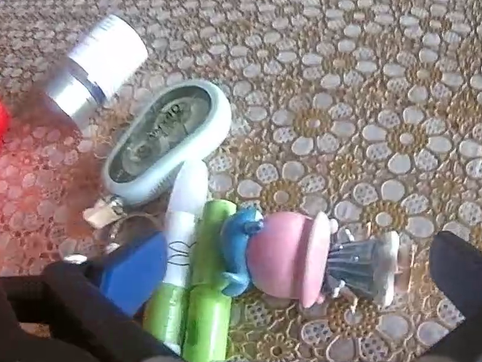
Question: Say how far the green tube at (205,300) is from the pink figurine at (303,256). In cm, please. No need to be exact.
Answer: approximately 4 cm

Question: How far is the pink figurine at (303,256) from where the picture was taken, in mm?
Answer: approximately 160 mm

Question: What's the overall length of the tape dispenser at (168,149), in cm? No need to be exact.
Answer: approximately 8 cm

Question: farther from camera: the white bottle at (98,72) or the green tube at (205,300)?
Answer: the white bottle

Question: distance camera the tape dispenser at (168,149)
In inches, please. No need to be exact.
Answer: approximately 9 in

